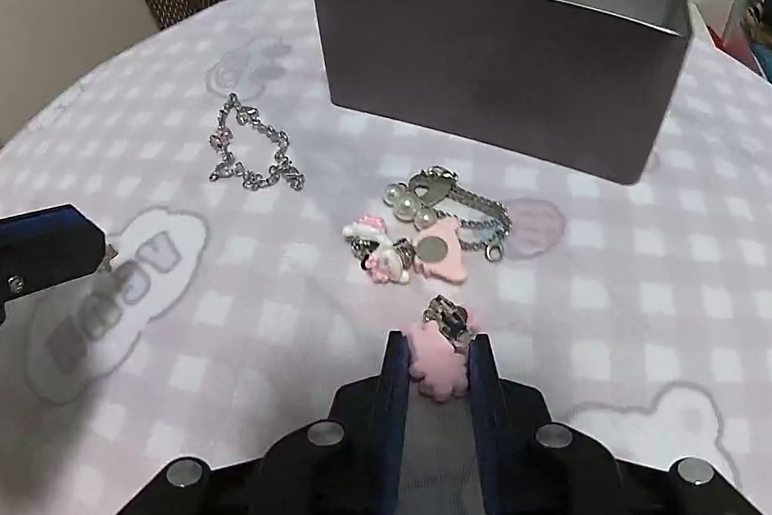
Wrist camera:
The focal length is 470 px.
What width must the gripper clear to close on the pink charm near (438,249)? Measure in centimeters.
1.5 cm
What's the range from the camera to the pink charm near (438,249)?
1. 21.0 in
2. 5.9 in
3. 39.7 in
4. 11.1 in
2. 5.9 in
